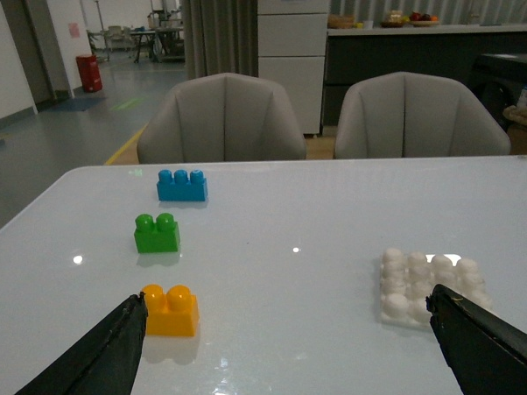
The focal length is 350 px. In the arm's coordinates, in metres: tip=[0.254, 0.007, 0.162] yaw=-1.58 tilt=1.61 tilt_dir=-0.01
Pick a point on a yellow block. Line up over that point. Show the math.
Yellow block: at (171, 309)
Where the gripper would land: below the picture
Error right in the picture ≈ -0.090 m
Error up in the picture ≈ 0.220 m
Picture right, in the arm's axes = (cos(yaw), sin(yaw)) = (cos(-1.58), sin(-1.58)) = (-0.009, -1.000)
Picture up, in the arm's axes = (-sin(yaw), cos(yaw)) = (1.000, -0.009)
Move = error right · picture right + error up · picture up = -0.090 · (-0.009, -1.000) + 0.220 · (1.000, -0.009) = (0.221, 0.088) m
Goal = tip + move = (0.254, 0.007) + (0.221, 0.088) = (0.475, 0.095) m
Distance to move = √(0.221² + 0.088²) = 0.238 m
Lined up before moving (within 0.02 m)? 0.238 ≥ 0.02, so no
